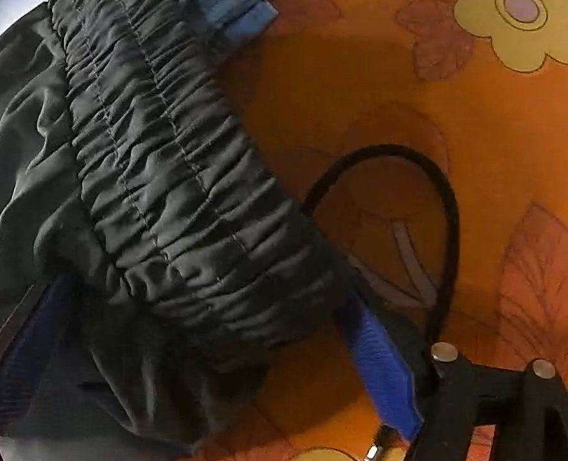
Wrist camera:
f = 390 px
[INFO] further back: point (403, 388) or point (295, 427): point (295, 427)
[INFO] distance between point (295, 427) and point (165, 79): 4.4 inches
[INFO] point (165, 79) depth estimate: 3.4 inches
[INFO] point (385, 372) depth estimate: 3.3 inches
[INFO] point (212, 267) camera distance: 3.3 inches
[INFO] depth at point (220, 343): 3.7 inches
